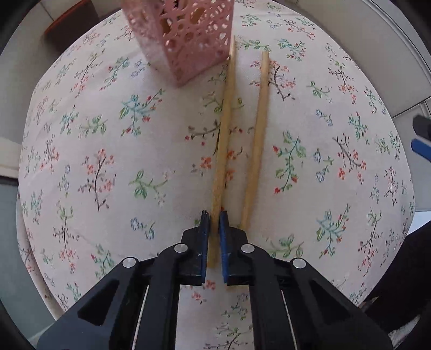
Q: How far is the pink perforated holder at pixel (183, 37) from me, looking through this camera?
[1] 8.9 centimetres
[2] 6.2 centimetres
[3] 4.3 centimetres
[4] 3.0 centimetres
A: [1]
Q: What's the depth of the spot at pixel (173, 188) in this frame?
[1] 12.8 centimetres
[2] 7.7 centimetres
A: [1]
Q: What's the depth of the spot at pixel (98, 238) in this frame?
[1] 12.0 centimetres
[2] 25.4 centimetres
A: [1]
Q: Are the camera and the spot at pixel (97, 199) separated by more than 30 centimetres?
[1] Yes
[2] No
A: [2]
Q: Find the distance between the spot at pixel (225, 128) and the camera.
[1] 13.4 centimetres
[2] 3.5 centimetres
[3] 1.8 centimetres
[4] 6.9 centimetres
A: [1]
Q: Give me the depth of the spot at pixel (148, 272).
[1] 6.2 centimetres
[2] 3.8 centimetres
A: [1]
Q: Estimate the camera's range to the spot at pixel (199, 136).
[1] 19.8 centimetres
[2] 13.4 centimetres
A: [2]
